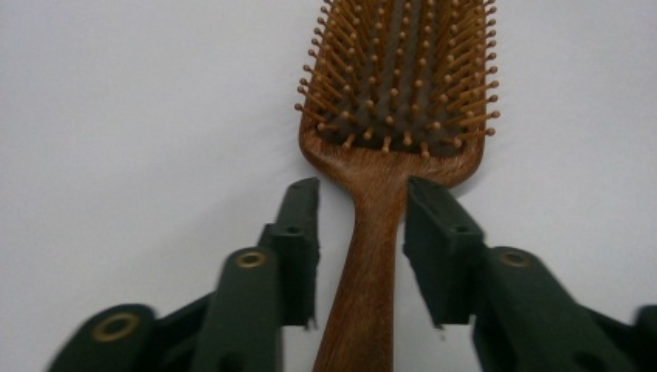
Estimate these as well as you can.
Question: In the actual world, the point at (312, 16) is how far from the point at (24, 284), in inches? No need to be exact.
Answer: 8 inches.

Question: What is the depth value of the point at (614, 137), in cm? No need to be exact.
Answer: 16 centimeters.

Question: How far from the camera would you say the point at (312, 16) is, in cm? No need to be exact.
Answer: 21 centimeters.

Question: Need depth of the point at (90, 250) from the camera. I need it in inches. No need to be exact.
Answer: 6 inches.

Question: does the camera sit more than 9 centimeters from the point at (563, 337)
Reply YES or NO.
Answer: NO.

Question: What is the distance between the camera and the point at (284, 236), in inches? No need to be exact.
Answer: 3 inches.

